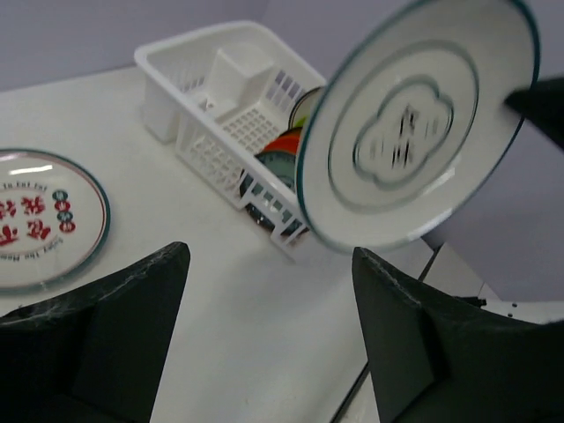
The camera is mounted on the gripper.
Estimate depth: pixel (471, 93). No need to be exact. 26 centimetres
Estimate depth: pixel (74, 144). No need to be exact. 53 centimetres
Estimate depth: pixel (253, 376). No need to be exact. 47 centimetres
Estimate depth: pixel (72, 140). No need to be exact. 53 centimetres
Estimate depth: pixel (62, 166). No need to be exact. 47 centimetres
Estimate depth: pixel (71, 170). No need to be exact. 48 centimetres
